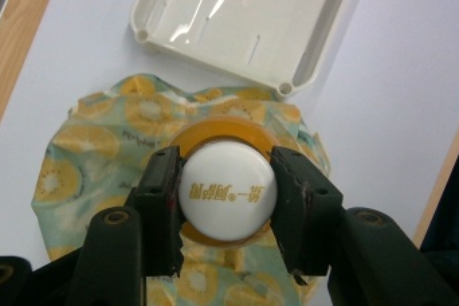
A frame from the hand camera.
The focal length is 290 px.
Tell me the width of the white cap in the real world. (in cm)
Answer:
3.1 cm
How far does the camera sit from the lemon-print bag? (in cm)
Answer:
24.6 cm or so.
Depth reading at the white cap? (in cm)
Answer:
The white cap sits about 9.3 cm away.
